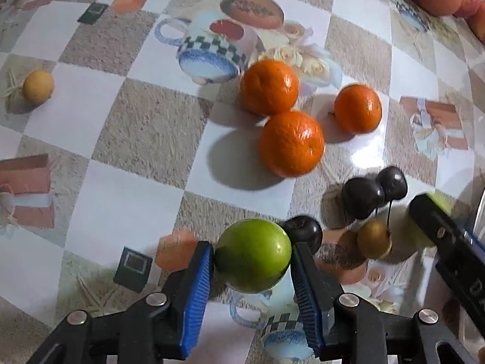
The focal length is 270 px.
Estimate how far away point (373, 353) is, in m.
0.048
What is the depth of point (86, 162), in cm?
15.2
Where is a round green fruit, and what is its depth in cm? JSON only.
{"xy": [252, 251], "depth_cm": 10.1}
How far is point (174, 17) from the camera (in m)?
0.178
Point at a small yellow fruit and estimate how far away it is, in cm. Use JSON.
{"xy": [37, 89], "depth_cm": 13.4}
